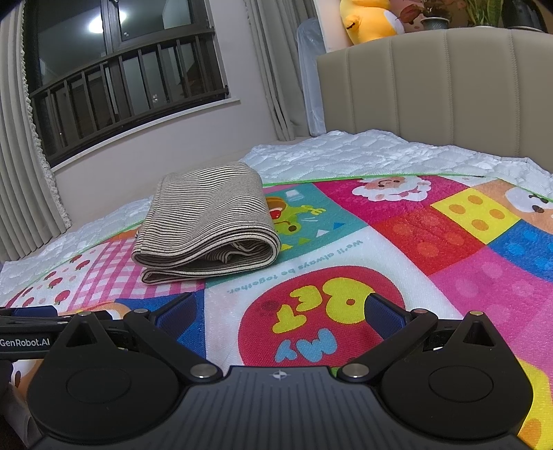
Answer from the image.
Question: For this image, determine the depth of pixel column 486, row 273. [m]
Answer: 0.17 m.

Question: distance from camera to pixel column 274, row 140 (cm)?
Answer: 173 cm.

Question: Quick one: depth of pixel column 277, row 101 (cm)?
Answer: 154 cm.

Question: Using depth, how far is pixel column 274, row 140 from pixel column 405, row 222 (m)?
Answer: 1.60 m.

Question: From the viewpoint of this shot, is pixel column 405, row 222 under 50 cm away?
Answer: Yes.

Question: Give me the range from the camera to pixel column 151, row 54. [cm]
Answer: 121 cm.

